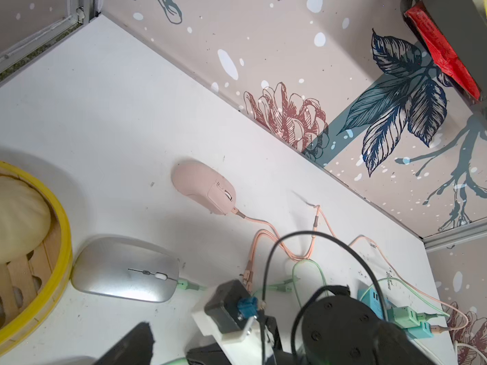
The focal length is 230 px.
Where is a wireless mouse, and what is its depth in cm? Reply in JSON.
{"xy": [198, 182], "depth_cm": 36.0}
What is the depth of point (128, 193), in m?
0.322
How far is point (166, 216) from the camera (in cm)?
34.0
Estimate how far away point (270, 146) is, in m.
0.557
